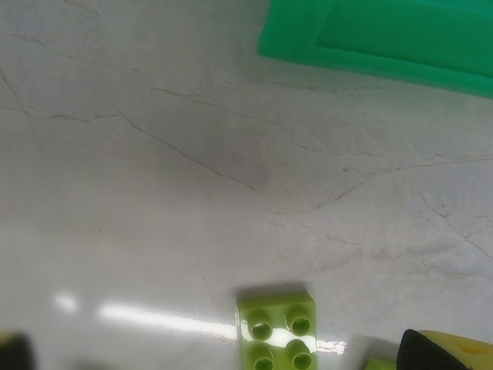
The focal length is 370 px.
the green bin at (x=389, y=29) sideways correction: right 2.0 in
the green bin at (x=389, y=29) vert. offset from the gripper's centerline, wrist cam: up 2.9 in
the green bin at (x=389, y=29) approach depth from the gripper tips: 1.9 in
